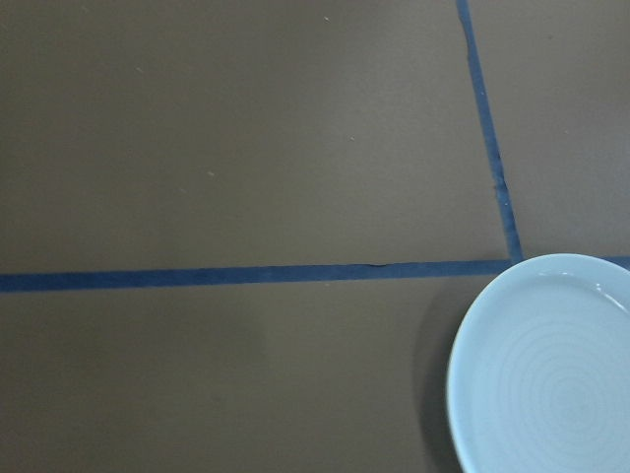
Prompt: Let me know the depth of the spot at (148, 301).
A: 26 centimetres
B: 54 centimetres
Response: A: 26 centimetres

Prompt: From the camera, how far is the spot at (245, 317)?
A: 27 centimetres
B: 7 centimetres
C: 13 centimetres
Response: A: 27 centimetres

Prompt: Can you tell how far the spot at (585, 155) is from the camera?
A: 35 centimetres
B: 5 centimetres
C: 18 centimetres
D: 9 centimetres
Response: A: 35 centimetres

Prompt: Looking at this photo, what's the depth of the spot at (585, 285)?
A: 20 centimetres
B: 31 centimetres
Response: B: 31 centimetres

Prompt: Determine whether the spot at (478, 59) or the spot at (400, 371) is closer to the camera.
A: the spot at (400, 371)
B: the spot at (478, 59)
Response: A: the spot at (400, 371)

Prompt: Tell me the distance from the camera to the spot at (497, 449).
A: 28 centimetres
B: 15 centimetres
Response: A: 28 centimetres

